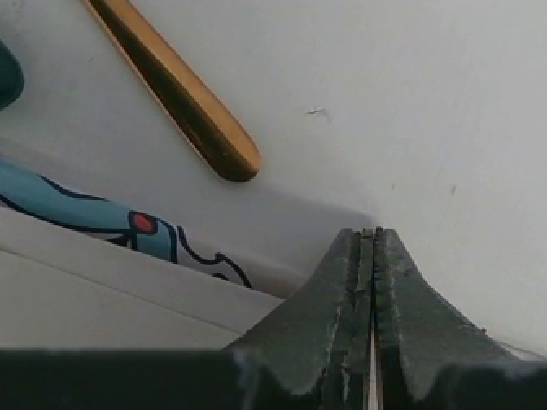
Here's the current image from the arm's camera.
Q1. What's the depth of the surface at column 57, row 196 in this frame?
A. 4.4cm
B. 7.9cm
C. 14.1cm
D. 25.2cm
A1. C. 14.1cm

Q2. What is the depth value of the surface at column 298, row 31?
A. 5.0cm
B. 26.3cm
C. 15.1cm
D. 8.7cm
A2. C. 15.1cm

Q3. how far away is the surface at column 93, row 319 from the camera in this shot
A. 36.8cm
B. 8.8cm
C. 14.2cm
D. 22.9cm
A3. C. 14.2cm

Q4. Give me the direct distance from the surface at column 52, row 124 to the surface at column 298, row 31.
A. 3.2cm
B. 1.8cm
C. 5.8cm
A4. C. 5.8cm

